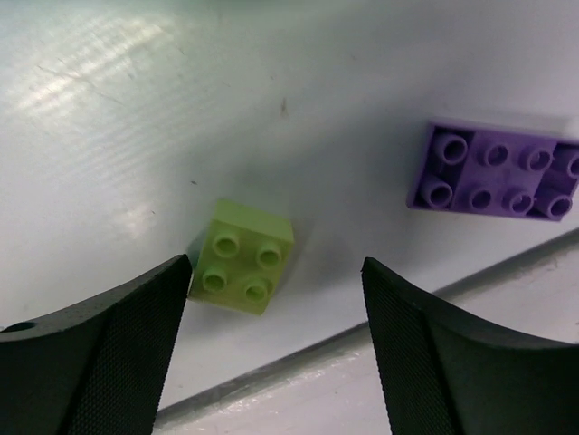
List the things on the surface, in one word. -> Bricks
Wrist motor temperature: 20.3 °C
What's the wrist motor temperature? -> 20.3 °C
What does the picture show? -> Two black gripper fingers are near a yellow-green toy brick on a pale surface, with a longer purple brick to the right.
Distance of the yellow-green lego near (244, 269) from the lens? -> 5.2 inches, roughly.
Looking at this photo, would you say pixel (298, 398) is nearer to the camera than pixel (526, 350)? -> No.
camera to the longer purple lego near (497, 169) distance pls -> 4.9 inches or so.
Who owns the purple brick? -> Can't tell from the photo.
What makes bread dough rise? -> Usually yeast.
